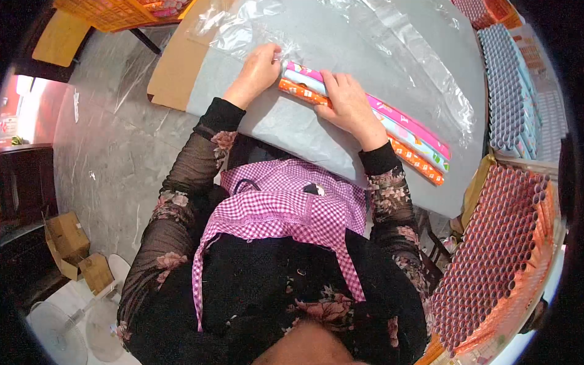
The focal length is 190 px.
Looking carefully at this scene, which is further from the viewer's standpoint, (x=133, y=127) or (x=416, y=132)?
(x=133, y=127)

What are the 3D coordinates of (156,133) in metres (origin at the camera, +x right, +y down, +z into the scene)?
(-0.706, -0.260, 0.783)

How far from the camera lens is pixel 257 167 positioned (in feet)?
1.35

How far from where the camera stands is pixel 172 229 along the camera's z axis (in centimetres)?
20.6

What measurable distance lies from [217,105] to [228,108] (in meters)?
0.02

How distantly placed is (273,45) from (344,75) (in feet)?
0.47

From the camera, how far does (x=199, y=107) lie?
34.7 cm

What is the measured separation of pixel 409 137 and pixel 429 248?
39.24 inches

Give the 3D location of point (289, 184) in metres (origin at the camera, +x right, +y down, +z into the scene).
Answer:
(-0.004, 0.003, 0.372)

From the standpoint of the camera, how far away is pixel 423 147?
35.8 cm

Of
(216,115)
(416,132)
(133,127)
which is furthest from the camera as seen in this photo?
(133,127)

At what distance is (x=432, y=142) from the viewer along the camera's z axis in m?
0.36

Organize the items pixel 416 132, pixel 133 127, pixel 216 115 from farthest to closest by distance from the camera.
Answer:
pixel 133 127 → pixel 416 132 → pixel 216 115

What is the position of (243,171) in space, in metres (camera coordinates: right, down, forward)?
(-0.105, -0.025, 0.402)

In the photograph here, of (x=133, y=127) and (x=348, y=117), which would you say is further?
(x=133, y=127)

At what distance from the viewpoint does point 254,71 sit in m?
0.27

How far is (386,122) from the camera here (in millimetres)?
346

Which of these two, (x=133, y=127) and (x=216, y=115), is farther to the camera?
(x=133, y=127)

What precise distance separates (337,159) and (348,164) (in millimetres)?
26

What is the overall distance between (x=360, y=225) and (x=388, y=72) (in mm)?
377

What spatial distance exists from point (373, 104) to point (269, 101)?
216mm

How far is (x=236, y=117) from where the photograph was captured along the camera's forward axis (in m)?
0.32

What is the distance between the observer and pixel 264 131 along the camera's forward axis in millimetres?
369
